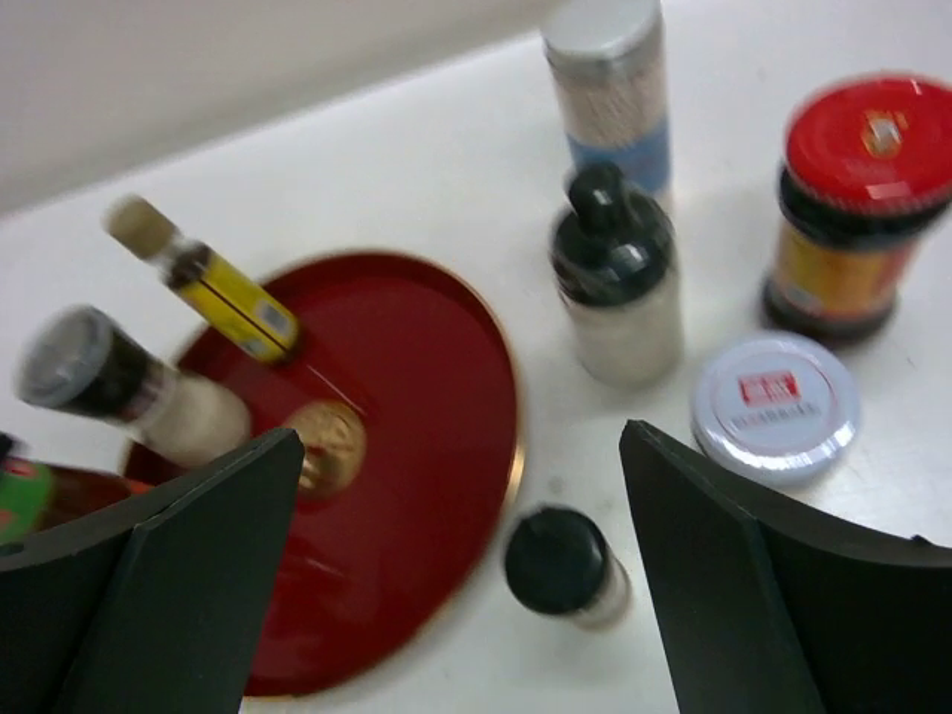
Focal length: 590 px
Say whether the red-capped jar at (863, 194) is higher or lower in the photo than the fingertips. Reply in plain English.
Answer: In the photo, the red-capped jar at (863, 194) appears higher than the fingertips.
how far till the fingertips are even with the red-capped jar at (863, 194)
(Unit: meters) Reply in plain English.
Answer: About 0.106 metres along the axis.
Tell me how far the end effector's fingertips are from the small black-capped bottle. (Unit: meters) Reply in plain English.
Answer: It measures 0.094 metres.
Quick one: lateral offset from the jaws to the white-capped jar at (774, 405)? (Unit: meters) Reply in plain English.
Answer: 0.122 metres to the right, more or less.
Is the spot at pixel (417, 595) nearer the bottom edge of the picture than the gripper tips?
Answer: Yes.
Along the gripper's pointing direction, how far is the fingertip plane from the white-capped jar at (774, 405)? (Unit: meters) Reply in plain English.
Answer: Something like 0.052 metres.
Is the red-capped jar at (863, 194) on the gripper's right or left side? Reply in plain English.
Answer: Should be right.
